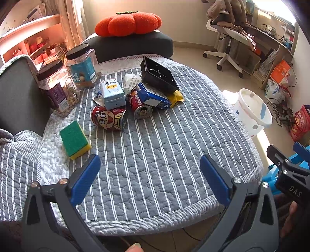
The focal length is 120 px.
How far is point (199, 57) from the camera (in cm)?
121.8
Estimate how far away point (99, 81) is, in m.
0.415
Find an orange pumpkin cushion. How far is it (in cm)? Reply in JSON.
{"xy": [129, 23], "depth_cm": 38.3}
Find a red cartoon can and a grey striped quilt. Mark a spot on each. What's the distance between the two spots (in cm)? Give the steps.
Red cartoon can: pixel (109, 119), depth ≈ 26.2 cm
Grey striped quilt: pixel (164, 155), depth ≈ 25.1 cm
Offset in the image plane ≈ 14.8 cm
Depth offset = 26.2 - 25.1 = 1.1 cm
Total distance = sqrt(offset in the image plane^2 + depth offset^2) = sqrt(14.8^2 + 1.1^2) = 14.8 cm
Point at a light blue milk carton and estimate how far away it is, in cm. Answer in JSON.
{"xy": [113, 93], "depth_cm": 25.5}
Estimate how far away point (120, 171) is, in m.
0.228
